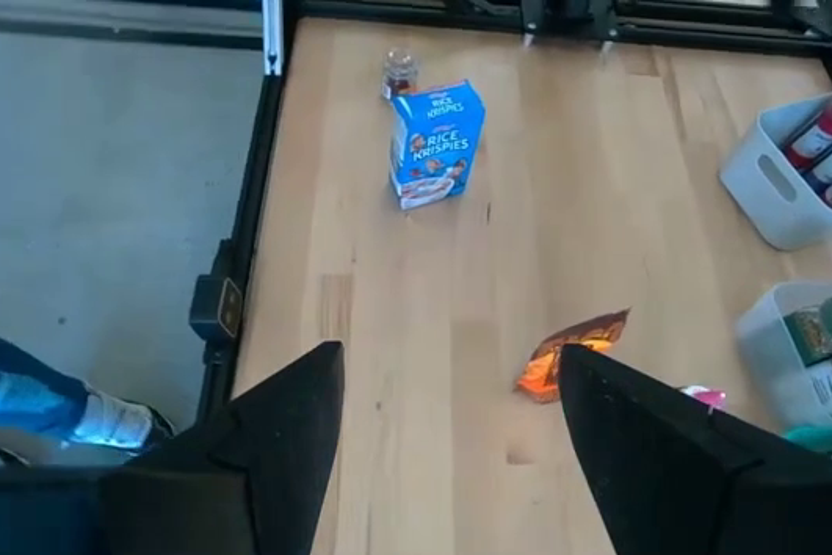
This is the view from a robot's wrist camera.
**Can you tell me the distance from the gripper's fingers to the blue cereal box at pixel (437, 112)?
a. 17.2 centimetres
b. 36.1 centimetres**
b

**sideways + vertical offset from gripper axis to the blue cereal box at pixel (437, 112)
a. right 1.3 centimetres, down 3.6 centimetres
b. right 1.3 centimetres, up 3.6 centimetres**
b

